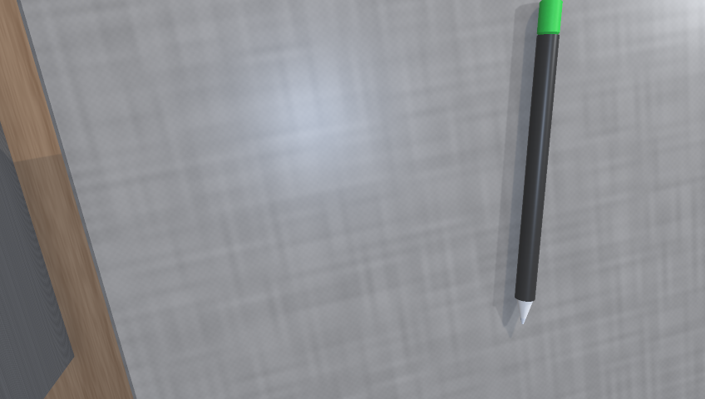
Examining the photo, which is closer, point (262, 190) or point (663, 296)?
point (262, 190)

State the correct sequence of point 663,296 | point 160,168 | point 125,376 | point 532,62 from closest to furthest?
point 160,168, point 532,62, point 663,296, point 125,376

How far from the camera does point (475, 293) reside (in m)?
0.229

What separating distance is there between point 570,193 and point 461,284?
6.6cm

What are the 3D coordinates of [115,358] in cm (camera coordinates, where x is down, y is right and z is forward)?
(28.5, -42.4, 88.5)

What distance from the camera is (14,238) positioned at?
754mm

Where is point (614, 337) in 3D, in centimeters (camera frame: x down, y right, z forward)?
(7.0, 13.2, 24.8)

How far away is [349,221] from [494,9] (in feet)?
0.353

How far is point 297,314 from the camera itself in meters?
0.214

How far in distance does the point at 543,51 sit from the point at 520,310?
0.379ft

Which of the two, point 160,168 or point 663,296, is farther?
point 663,296

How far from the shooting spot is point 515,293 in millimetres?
228

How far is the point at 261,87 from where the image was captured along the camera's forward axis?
7.65 inches

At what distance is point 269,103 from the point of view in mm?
196

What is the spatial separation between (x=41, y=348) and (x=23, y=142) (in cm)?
32.8

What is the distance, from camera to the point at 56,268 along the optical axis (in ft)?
2.751

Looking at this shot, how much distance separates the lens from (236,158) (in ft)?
0.647

